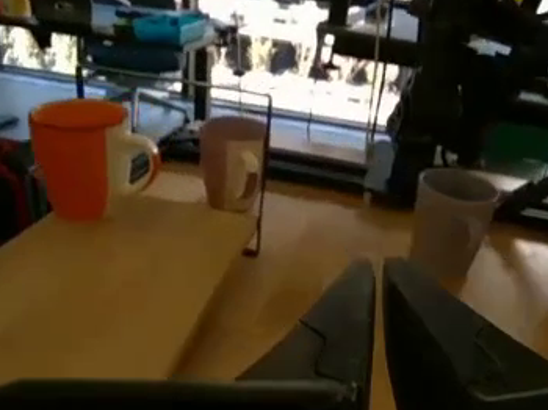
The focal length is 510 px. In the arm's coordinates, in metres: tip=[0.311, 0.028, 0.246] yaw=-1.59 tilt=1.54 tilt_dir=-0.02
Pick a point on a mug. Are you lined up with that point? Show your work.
Mug: pixel (83, 143)
Where the gripper would land if it went straight down: below the picture
Error right in the picture ~ -0.216 m
Error up in the picture ~ 0.336 m
Picture right, in the arm's axes = (cos(yaw), sin(yaw)) = (cos(-1.59), sin(-1.59)) = (-0.019, -1.000)
Picture up, in the arm's axes = (-sin(yaw), cos(yaw)) = (1.000, -0.019)
Move = error right * picture right + error up * picture up = -0.216 * (-0.019, -1.000) + 0.336 * (1.000, -0.019) = (0.340, 0.210) m
Goal = tip + move = (0.311, 0.028) + (0.340, 0.210) = (0.651, 0.238) m
Length of the move = sqrt(0.340**2 + 0.210**2) = 0.400 m
Lined up (within 0.02 m)? 0.400 >= 0.02, so no
